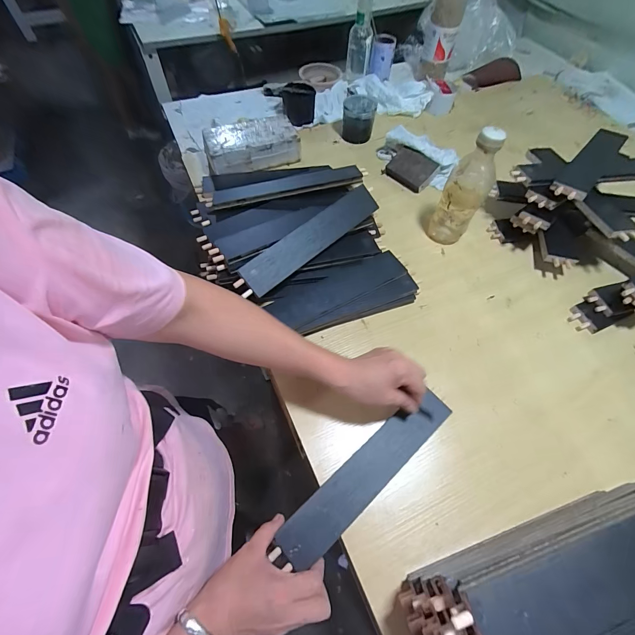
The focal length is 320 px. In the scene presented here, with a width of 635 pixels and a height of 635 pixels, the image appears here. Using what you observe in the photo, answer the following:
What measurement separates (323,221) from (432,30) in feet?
2.698

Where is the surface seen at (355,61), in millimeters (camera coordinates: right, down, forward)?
(119, -796, 1006)

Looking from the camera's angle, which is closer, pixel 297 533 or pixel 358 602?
pixel 297 533

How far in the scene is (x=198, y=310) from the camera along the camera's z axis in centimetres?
35.7

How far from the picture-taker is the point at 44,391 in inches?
7.88

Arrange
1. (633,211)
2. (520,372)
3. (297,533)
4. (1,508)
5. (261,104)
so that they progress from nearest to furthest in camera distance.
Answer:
(1,508) < (297,533) < (520,372) < (633,211) < (261,104)

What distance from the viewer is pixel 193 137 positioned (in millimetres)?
810

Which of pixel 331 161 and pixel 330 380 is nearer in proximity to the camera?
pixel 330 380

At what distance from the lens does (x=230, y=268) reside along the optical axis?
52.6 cm

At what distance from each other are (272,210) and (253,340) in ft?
1.050

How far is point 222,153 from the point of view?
68.7 cm

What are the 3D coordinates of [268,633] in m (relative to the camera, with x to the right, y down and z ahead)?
(-0.049, 0.314, 0.322)

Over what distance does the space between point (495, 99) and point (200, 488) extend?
1.238 meters

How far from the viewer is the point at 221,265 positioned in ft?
1.738

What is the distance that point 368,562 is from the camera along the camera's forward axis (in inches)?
15.52

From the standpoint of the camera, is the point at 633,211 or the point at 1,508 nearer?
the point at 1,508

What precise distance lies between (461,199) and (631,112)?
99.0 centimetres

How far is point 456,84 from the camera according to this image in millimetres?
950

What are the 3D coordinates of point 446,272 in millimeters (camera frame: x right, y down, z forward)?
(249, -88, 626)

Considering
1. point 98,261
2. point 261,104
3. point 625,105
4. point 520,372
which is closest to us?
point 98,261

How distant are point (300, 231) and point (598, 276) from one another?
595mm

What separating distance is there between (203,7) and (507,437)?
1539 mm

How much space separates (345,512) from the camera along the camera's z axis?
1.308ft
